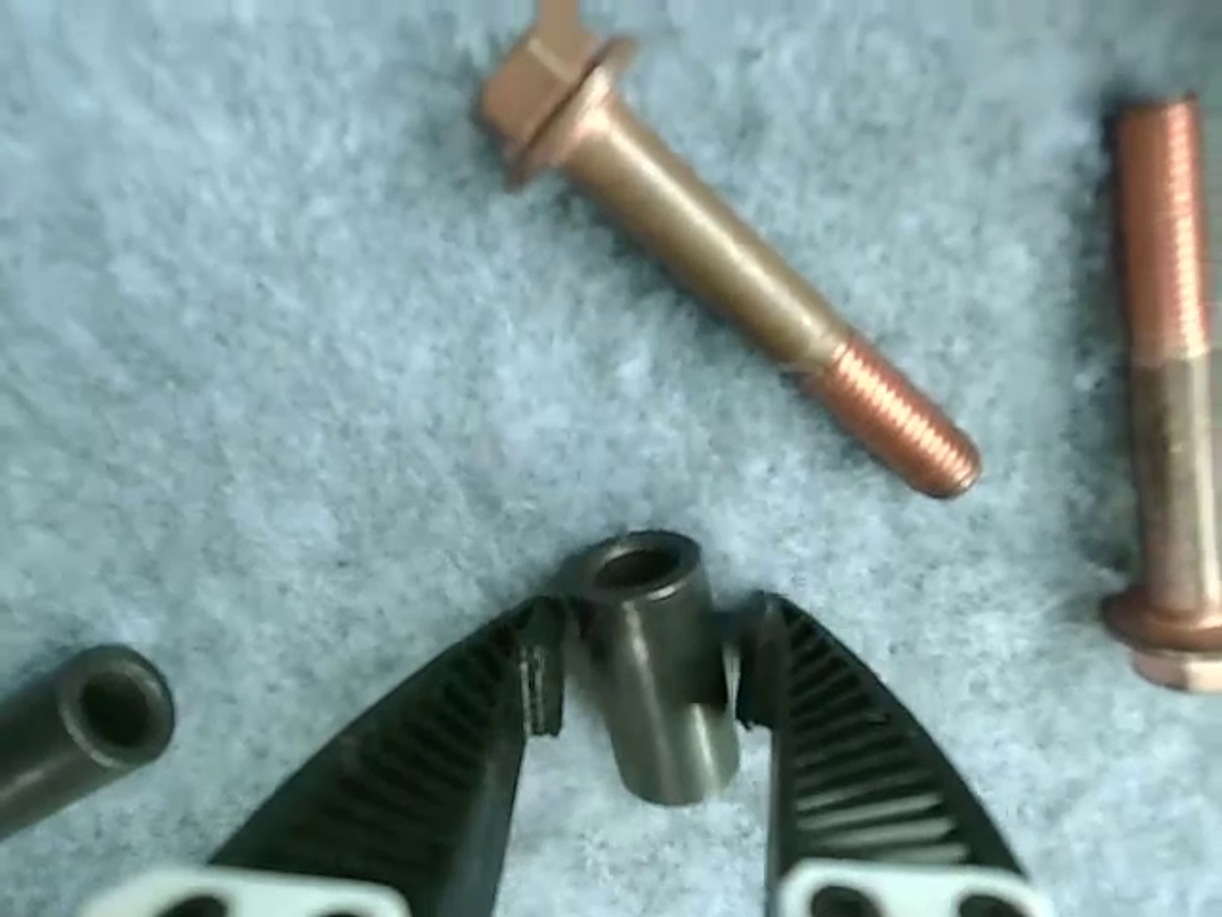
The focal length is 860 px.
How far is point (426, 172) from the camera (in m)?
0.099
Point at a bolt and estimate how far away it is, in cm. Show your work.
Position in the image: (1169, 616)
Edges: (1162, 102), (1162, 684)
Span in pixels = 684 - 102 = 582 px
Actual span ≈ 7.2 cm
Depth = focal length × actual span / span in pixels = 860 × 7.2 / 582 = 10.6 cm
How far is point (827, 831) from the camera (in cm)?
8.3
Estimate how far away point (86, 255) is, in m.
0.102
